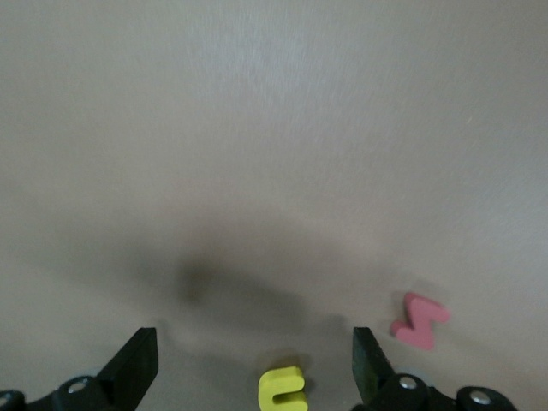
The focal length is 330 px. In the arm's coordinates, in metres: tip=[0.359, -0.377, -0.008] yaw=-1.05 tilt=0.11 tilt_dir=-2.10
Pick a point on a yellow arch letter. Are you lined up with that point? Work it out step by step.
Yellow arch letter: pixel (282, 390)
Spot straight below the gripper: (255, 334)
Offset right in the image ≈ 0.013 m
Offset up in the image ≈ -0.026 m
Image right, in the arm's axes = (cos(yaw), sin(yaw)) = (cos(-1.05), sin(-1.05)) = (0.498, -0.867)
Image up, in the arm's axes = (-sin(yaw), cos(yaw)) = (0.867, 0.498)
Move = offset right × image right + offset up × image up = 0.013 × (0.498, -0.867) + (-0.026) × (0.867, 0.498) = (-0.016, -0.024) m
New position = tip + move = (0.359, -0.377) + (-0.016, -0.024) = (0.343, -0.401) m
Distance to move = √((-0.016)² + (-0.024)²) = 0.029 m
Lined up (within 0.02 m)? 0.029 ≥ 0.02, so no
